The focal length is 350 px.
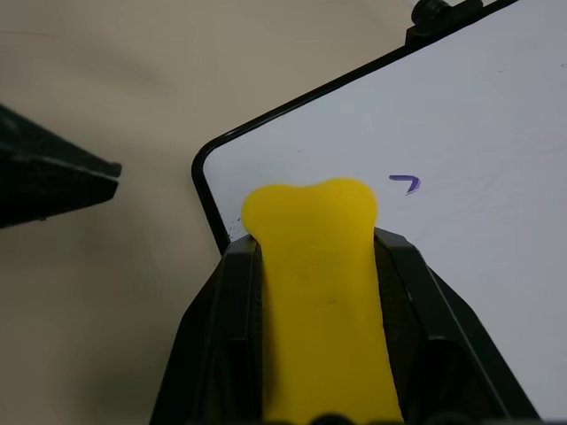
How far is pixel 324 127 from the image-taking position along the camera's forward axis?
132 mm

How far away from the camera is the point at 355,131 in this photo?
0.421ft

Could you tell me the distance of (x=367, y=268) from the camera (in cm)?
8.8

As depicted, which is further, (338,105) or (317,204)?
(338,105)

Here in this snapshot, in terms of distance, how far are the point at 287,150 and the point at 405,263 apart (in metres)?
0.07

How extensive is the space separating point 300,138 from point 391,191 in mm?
39

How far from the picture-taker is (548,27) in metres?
0.13

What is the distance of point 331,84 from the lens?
0.458 feet

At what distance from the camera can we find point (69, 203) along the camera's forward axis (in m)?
0.07

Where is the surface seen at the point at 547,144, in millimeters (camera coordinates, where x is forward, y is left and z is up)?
(111, -86, 22)

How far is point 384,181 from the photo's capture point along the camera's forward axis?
11.8cm

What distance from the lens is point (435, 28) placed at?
0.464ft

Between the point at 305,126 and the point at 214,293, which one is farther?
the point at 305,126

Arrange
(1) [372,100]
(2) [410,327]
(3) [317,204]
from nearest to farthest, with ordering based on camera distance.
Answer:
(2) [410,327] → (3) [317,204] → (1) [372,100]

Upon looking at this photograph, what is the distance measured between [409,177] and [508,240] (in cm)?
3.4

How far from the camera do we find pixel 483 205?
0.351ft

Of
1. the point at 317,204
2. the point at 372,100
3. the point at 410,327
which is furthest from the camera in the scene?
the point at 372,100

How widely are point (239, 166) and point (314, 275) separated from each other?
0.193ft

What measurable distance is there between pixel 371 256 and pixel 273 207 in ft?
0.10

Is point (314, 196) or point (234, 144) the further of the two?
point (234, 144)

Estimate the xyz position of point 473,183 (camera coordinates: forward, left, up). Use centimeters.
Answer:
(11.0, -6.2, 0.9)

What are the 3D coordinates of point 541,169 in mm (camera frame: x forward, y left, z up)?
(107, -82, 13)
